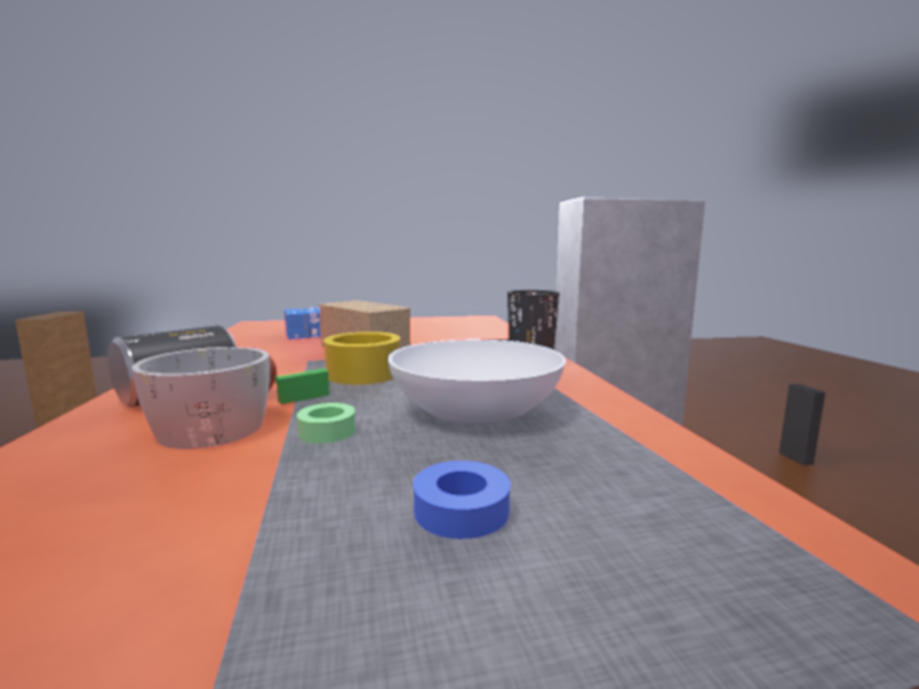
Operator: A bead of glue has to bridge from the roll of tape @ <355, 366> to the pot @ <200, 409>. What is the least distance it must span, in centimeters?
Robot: 11.0 centimeters
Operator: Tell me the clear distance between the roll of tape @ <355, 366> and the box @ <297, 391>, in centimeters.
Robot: 3.6 centimeters
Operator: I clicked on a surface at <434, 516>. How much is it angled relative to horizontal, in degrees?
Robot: 90 deg
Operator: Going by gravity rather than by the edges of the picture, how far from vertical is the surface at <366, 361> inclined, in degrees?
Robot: 0 deg
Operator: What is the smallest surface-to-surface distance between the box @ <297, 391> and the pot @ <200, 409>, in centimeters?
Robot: 2.3 centimeters
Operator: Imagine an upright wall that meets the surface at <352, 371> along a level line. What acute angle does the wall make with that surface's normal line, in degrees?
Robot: 90 deg
